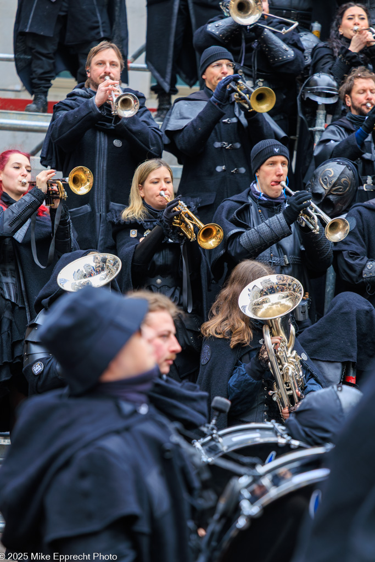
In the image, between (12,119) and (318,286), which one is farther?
(12,119)

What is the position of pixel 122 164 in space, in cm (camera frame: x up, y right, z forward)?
(89, -50, 1105)

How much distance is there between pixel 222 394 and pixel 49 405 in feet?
12.3

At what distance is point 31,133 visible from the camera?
1527 cm

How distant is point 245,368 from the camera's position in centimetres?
818

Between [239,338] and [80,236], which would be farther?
[80,236]

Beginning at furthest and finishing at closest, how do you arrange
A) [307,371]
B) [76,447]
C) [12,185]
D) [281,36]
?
[281,36] > [12,185] > [307,371] > [76,447]

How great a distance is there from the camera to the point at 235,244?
31.4ft

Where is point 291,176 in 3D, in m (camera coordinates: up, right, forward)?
(0.92, 0.91, 12.65)

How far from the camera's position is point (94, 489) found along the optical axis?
415 cm

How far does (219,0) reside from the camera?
545 inches

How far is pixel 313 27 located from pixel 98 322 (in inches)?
401

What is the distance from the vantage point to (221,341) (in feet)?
28.3

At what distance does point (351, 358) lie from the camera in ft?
28.8

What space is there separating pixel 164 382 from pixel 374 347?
3729mm

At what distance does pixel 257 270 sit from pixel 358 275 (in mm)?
1226

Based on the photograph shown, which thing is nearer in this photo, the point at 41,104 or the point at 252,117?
the point at 252,117

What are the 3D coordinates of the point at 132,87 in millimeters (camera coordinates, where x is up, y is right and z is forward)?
(2507, -718, 18703)

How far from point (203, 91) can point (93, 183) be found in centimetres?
152

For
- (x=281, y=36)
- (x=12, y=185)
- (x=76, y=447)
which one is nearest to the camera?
(x=76, y=447)

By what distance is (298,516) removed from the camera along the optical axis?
462 cm

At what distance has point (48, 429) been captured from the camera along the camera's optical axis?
173 inches

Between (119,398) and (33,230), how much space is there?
209 inches
